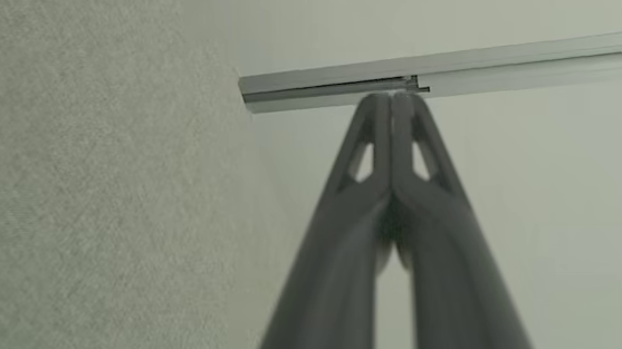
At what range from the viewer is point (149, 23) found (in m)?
0.314

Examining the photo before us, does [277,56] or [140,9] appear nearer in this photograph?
[140,9]

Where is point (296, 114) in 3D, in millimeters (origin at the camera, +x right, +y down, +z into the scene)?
(-21, -89, 819)

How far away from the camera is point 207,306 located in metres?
0.359

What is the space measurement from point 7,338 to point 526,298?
2.868 ft

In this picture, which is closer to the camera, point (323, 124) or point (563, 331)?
point (323, 124)

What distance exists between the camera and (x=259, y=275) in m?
0.445

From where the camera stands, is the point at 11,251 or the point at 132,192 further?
the point at 132,192

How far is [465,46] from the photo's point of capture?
69.7 cm

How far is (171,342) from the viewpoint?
319 mm

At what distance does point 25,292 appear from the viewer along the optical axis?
0.751 feet

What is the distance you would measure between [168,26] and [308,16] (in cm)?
40.6

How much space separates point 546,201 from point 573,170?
0.229ft

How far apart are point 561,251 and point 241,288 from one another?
65.4cm

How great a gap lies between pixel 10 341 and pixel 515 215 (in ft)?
2.499

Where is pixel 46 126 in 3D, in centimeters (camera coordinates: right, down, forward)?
(-10.5, -2.0, 23.9)

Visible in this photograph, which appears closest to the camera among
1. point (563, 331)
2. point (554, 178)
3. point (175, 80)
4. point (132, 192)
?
point (132, 192)

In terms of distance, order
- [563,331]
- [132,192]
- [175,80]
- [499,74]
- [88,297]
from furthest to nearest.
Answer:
1. [563,331]
2. [499,74]
3. [175,80]
4. [132,192]
5. [88,297]

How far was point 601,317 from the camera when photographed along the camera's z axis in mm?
951

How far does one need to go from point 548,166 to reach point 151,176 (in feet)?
2.129

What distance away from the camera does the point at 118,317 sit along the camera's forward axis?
279 mm

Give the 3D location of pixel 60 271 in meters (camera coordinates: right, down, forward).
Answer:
(-0.098, 0.037, 0.247)

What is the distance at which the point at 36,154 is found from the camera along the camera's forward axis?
0.767ft
